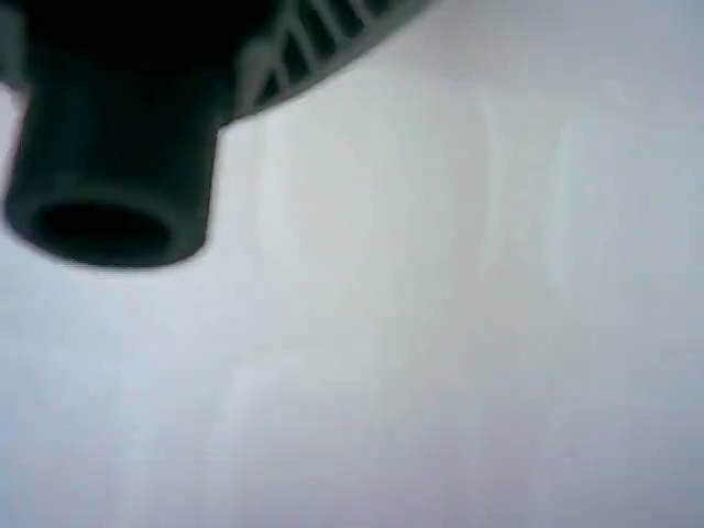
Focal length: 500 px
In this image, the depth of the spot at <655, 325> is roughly 9.4 in.
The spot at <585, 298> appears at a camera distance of 9.4 in.
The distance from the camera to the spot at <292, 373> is 10.2 in.
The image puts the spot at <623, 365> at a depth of 9.6 in.
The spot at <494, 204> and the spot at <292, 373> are 5.2 in apart.
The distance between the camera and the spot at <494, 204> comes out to 9.2 in.
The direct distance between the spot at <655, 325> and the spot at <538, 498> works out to 4.2 in.
